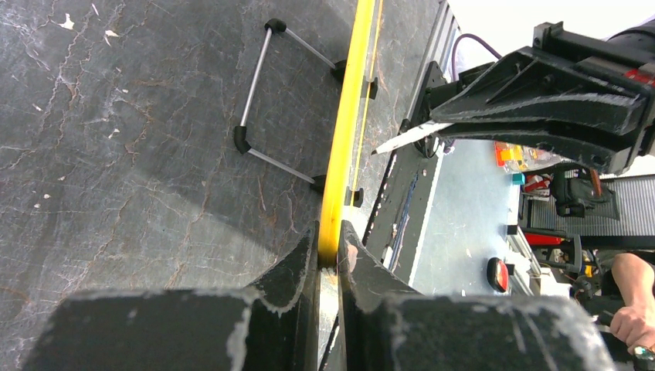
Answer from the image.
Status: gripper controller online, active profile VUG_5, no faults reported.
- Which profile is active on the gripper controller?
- The active profile is VUG_5.
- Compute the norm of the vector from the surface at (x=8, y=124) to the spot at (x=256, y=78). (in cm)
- roughly 19.3 centimetres
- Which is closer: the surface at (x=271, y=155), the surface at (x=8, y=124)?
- the surface at (x=8, y=124)
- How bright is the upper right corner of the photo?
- Very bright, almost washed out
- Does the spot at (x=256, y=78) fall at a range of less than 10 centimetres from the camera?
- nope
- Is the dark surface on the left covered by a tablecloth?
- No, the dark surface is bare, with visible cracks and scuffs.
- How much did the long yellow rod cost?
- The photo can't show what the yellow rod cost.
